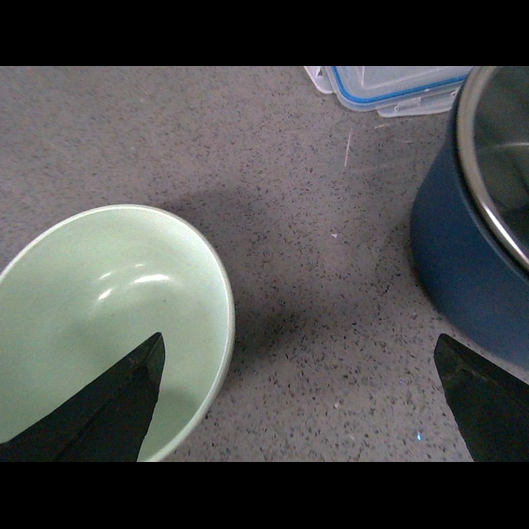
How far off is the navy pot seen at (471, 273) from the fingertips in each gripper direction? right by 0.077 m, up by 0.001 m, forward by 0.040 m
